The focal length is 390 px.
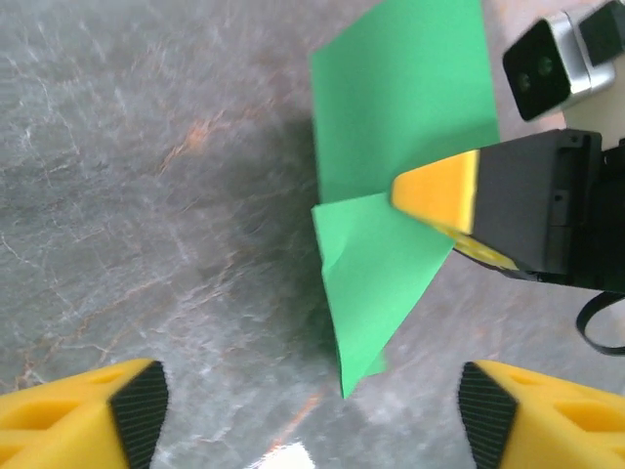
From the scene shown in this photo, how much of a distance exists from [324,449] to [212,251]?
0.430 feet

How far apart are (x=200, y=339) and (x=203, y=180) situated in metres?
0.09

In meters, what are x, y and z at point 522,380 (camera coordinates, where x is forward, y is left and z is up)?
(0.078, -0.044, -0.030)

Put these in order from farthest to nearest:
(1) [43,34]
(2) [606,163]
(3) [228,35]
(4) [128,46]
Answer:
(3) [228,35], (4) [128,46], (1) [43,34], (2) [606,163]

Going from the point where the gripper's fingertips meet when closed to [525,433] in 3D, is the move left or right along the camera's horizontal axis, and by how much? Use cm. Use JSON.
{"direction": "right", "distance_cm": 3.8}

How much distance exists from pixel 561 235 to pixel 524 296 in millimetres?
287

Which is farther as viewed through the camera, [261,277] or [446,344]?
[446,344]

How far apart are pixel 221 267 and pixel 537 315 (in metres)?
0.37

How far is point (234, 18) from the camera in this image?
266mm

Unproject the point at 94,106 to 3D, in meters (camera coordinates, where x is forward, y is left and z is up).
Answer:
(0.193, 0.108, 0.065)

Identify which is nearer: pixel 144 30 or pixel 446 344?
pixel 144 30

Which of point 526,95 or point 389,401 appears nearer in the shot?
point 526,95

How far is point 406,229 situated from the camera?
178mm

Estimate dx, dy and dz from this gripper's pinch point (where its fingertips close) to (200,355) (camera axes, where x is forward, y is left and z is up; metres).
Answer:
(0.099, 0.055, -0.025)

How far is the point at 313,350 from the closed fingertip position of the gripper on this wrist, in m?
0.14

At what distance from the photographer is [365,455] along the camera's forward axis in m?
0.24

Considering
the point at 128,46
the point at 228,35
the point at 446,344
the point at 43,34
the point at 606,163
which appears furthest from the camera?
the point at 446,344

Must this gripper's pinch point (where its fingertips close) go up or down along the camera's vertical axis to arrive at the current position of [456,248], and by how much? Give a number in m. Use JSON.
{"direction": "up", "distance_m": 0.028}

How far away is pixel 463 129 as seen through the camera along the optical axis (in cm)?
18.0

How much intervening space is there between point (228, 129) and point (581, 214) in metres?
0.19

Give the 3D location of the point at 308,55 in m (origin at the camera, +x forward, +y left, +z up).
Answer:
(0.302, 0.000, 0.142)

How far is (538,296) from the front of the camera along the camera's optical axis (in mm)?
429

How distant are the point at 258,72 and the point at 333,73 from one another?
7.8 centimetres

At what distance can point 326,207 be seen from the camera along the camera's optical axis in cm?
17.3

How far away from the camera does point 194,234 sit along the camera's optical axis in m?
0.21

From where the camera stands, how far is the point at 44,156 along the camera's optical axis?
0.17 meters

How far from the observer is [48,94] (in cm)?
18.2
